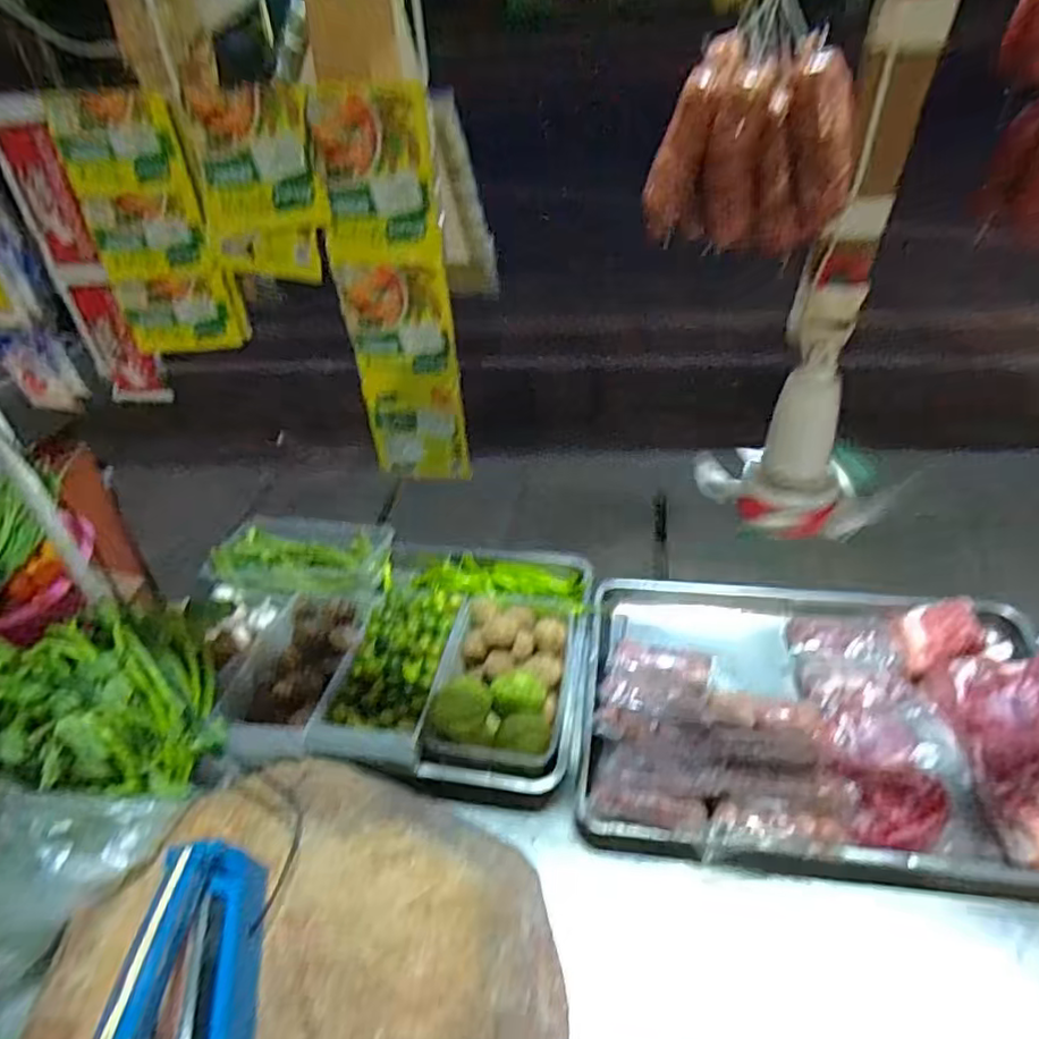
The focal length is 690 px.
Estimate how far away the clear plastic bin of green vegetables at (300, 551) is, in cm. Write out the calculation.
Edge pixels: (210, 552), (388, 568)
Physical span ≈ 28.2 cm
Apparent span = √((388 − 210)² + (568 − 552)²) = 179 px
Depth = focal length × physical span ÷ apparent span = 690 × 28.2 ÷ 179 = 108.7 cm
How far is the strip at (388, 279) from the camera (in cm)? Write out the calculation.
Edge pixels: (364, 82), (411, 479)
Physical span ≈ 33.0 cm
Apparent span = √((411 − 364)² + (479 − 82)²) = 400 px
Depth = focal length × physical span ÷ apparent span = 690 × 33.0 ÷ 400 = 56.9 cm
